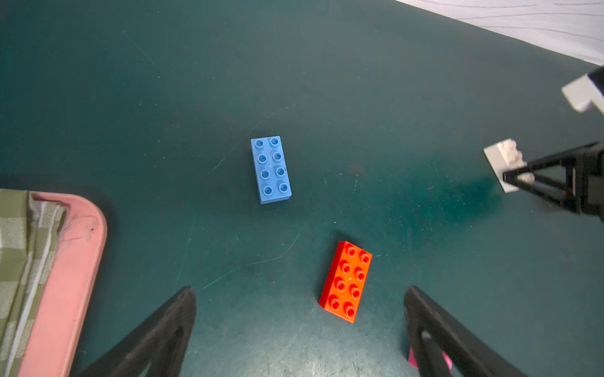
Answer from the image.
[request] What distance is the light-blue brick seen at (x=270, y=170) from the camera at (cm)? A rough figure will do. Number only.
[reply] 22
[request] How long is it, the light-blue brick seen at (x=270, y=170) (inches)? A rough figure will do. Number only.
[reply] 3
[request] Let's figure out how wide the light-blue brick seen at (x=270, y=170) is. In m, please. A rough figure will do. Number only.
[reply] 0.03
